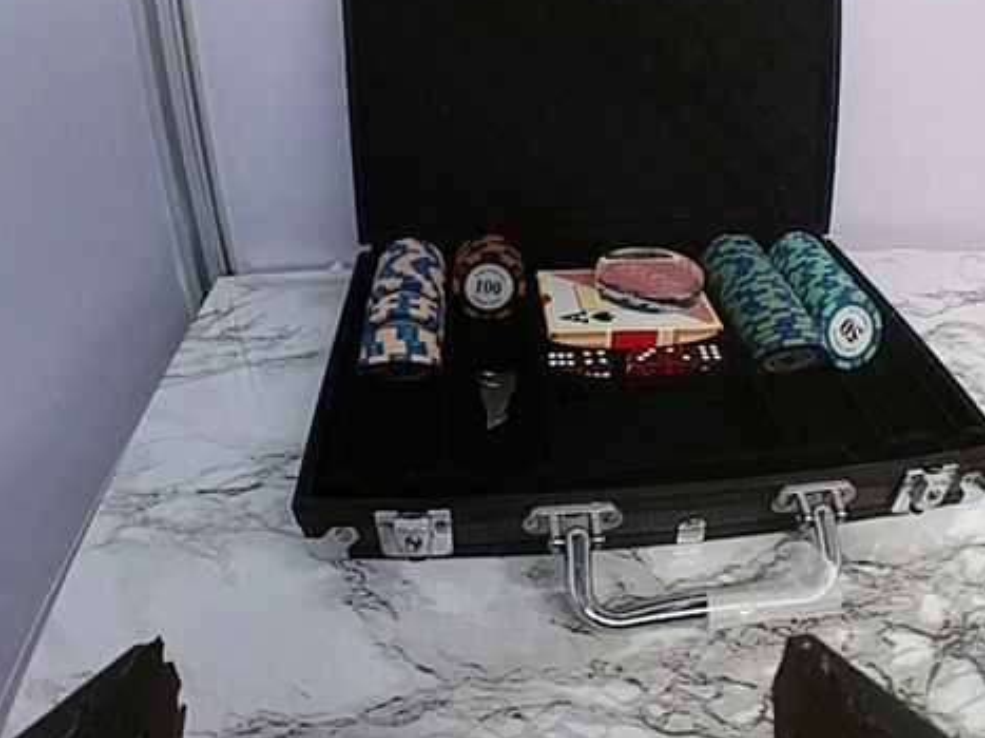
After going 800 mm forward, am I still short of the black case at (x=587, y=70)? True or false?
False
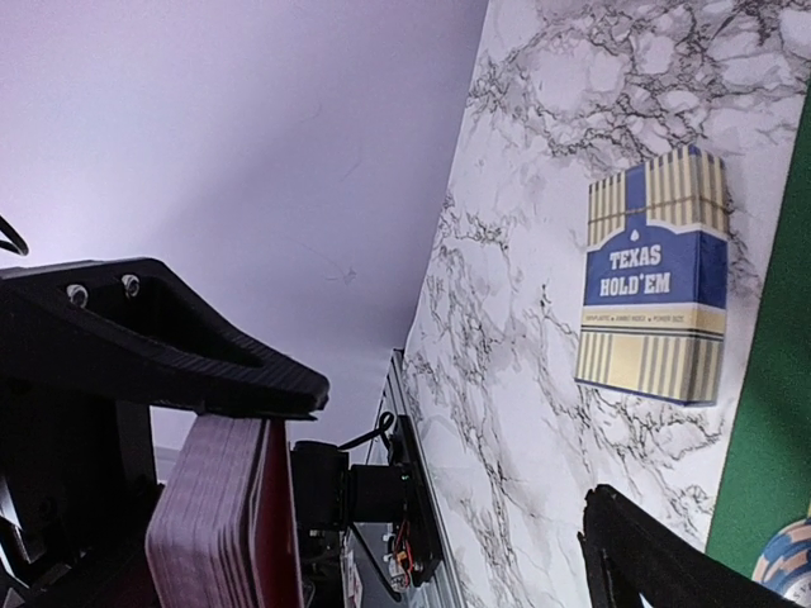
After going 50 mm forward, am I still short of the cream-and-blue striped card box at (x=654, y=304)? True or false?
True
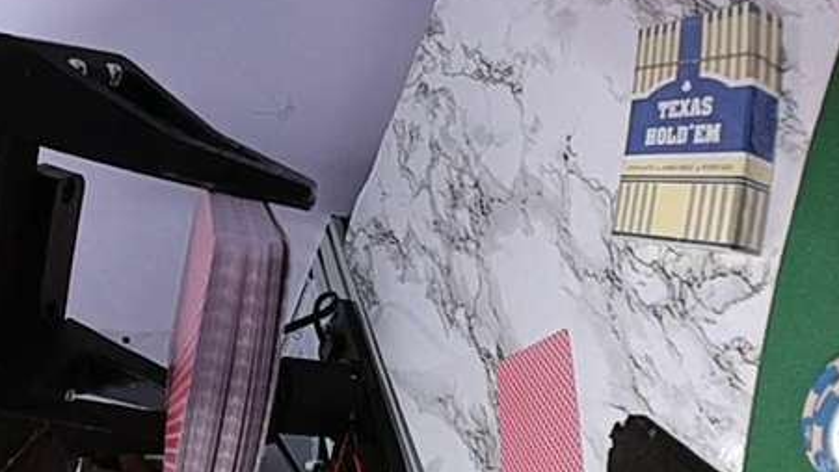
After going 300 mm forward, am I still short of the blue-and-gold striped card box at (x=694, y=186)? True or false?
False
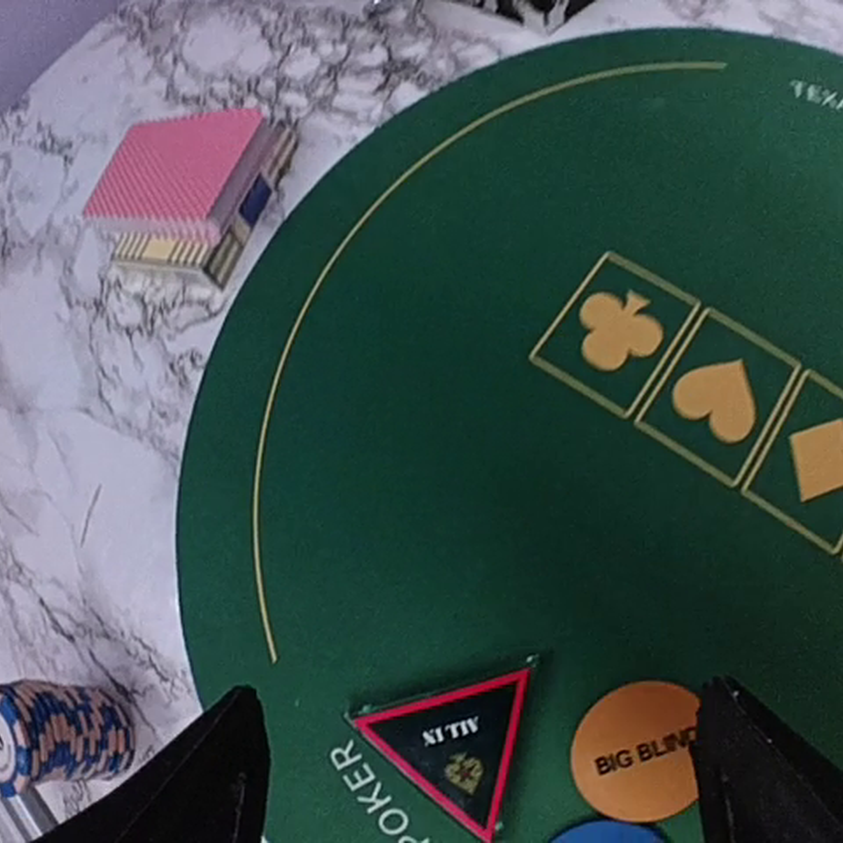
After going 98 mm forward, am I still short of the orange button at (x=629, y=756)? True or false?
False
